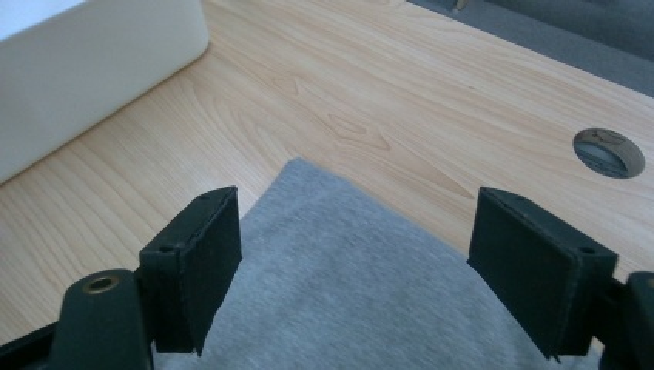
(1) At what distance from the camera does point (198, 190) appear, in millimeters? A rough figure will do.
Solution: Around 250 millimetres.
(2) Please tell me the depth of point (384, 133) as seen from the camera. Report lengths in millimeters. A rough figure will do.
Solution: Around 274 millimetres.
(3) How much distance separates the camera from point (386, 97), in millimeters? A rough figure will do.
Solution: Around 296 millimetres.
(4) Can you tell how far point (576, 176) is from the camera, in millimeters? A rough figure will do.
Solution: Around 248 millimetres.
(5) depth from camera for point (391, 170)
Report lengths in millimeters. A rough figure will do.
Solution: Around 255 millimetres.
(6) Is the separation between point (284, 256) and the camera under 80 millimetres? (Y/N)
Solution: N.
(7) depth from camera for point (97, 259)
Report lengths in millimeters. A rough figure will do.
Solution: Around 223 millimetres.
